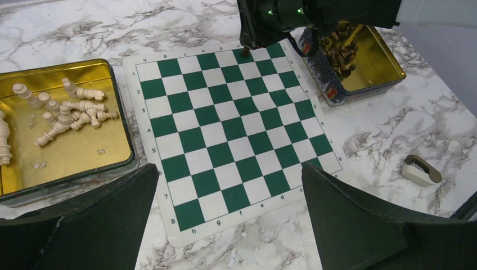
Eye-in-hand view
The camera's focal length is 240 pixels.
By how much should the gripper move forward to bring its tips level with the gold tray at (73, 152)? Looks like 5.2 in.
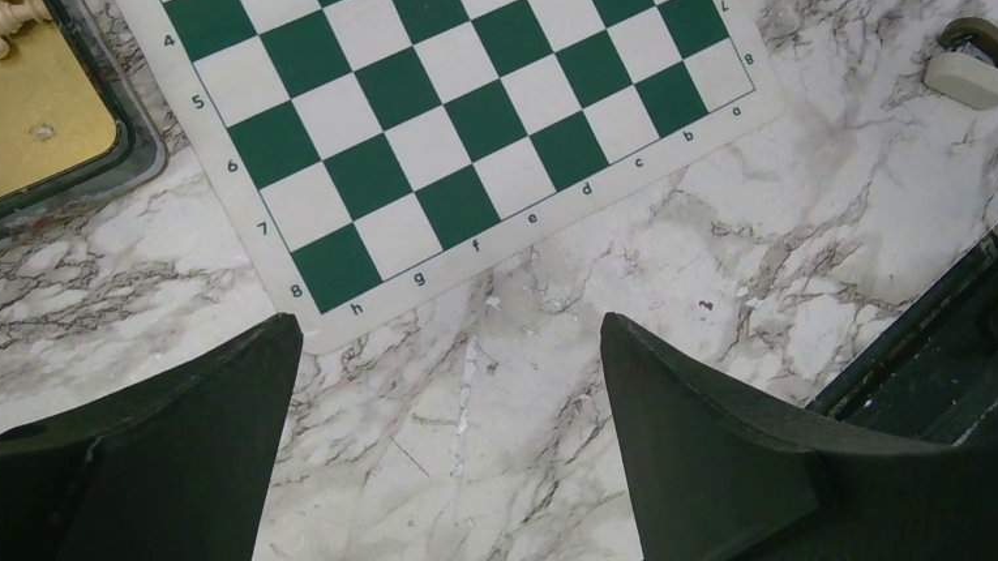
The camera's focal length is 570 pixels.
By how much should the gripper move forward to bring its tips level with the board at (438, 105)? Looks like 7.4 in.
